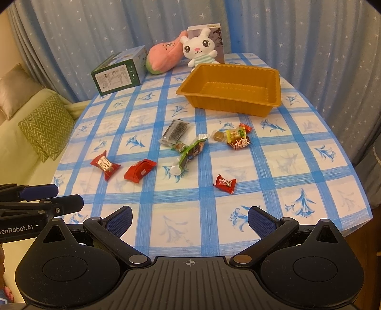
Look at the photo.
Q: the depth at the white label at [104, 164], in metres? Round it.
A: Depth: 0.38 metres.
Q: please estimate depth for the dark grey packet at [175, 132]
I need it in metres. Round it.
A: Depth: 0.42 metres.
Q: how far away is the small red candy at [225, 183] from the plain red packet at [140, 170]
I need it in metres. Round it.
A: 0.18 metres
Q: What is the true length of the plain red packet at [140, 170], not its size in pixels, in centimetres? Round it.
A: I'd say 6 centimetres.
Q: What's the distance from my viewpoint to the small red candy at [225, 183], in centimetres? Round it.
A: 32 centimetres from the camera.
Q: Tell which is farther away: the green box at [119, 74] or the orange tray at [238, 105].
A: The green box is the more distant one.
